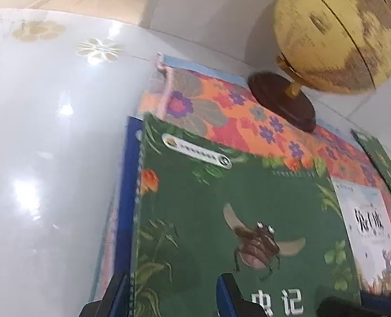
How far is the spot at pixel (313, 54) beyond the globe located at (338, 32) as seen from the camera? A rough figure will do. Answer: 4 cm behind.
Need depth of the spot at pixel (354, 225) from the camera. A rough figure will do. Answer: The spot at pixel (354, 225) sits about 31 cm away.
The spot at pixel (173, 53) — depth? A rough figure will do. Answer: Estimated at 40 cm.
